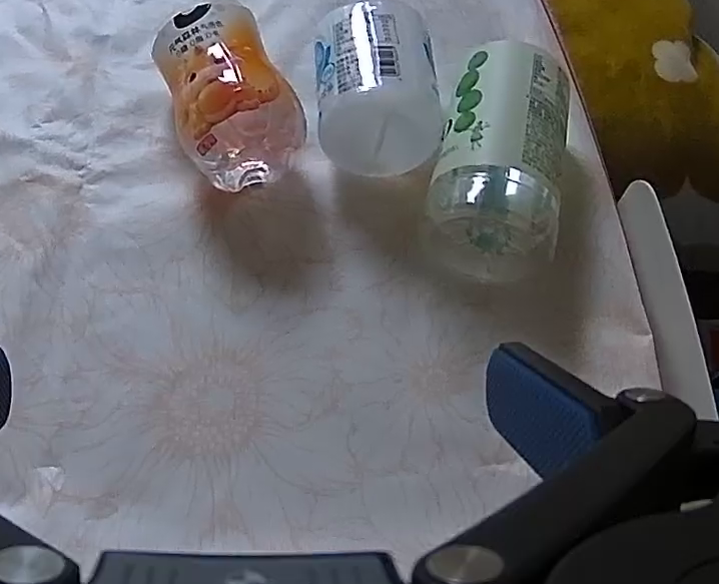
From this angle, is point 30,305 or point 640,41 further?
point 640,41

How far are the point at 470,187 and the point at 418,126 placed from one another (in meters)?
0.048

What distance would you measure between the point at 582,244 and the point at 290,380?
15.7 cm

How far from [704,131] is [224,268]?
0.448 m

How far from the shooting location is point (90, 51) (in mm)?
395

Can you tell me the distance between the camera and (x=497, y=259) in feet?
1.098

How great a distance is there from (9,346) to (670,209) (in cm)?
51.2

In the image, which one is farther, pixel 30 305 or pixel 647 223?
pixel 647 223

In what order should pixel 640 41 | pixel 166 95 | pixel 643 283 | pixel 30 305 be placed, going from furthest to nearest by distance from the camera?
pixel 640 41, pixel 166 95, pixel 643 283, pixel 30 305

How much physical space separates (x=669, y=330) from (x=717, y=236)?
13.64 inches

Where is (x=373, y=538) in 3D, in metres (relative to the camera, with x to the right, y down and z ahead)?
(0.008, 0.100, 0.291)

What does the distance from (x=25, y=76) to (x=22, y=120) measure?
3.4 cm

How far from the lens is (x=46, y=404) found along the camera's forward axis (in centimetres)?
30.0

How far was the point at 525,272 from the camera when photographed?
13.32 inches

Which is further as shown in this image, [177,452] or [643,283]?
[643,283]

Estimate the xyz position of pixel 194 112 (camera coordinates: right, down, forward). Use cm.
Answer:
(-7.3, -8.0, 32.3)

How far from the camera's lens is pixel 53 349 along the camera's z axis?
311 millimetres

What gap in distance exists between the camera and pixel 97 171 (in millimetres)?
358

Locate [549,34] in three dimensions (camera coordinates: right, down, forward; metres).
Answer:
(0.121, -0.153, 0.431)

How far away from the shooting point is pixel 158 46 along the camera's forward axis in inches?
13.87

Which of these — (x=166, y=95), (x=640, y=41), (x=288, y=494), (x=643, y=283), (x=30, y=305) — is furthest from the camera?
(x=640, y=41)

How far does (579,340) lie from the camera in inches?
13.33

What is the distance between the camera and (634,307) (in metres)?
0.346
